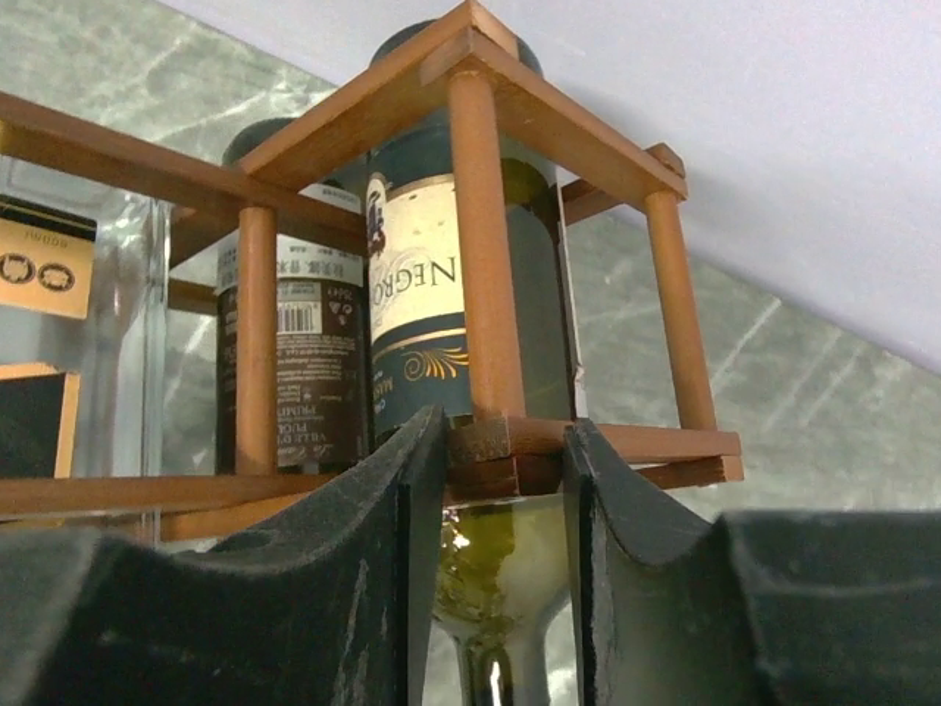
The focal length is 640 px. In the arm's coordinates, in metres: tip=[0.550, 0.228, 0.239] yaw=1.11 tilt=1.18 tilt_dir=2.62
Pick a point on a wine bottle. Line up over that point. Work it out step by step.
Wine bottle: pixel (421, 359)
Going straight down, the gripper lands at: (510, 430)
Error right in the image ≈ -0.023 m
Error up in the image ≈ 0.026 m
Image right, in the arm's axes = (cos(yaw), sin(yaw)) = (cos(1.11), sin(1.11)) = (0.445, 0.896)
Image up, in the arm's axes = (-sin(yaw), cos(yaw)) = (-0.896, 0.445)
Move = error right × image right + error up × image up = -0.023 × (0.445, 0.896) + 0.026 × (-0.896, 0.445) = (-0.034, -0.009) m
Target = tip + move = (0.550, 0.228) + (-0.034, -0.009) = (0.516, 0.219) m
Distance to move = √((-0.034)² + (-0.009)²) = 0.035 m
Lined up before moving (within 0.02 m)? 0.035 ≥ 0.02, so no
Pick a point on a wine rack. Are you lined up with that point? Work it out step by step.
Wine rack: pixel (456, 69)
Going straight down, the gripper lands at: (510, 430)
Error right in the image ≈ -0.016 m
Error up in the image ≈ 0.097 m
Image right, in the arm's axes = (cos(yaw), sin(yaw)) = (cos(1.11), sin(1.11)) = (0.445, 0.896)
Image up, in the arm's axes = (-sin(yaw), cos(yaw)) = (-0.896, 0.445)
Move = error right × image right + error up × image up = -0.016 × (0.445, 0.896) + 0.097 × (-0.896, 0.445) = (-0.094, 0.029) m
Target = tip + move = (0.550, 0.228) + (-0.094, 0.029) = (0.456, 0.257) m
Distance to move = √((-0.094)² + 0.029²) = 0.098 m
Lined up (within 0.02 m)? 0.098 ≥ 0.02, so no
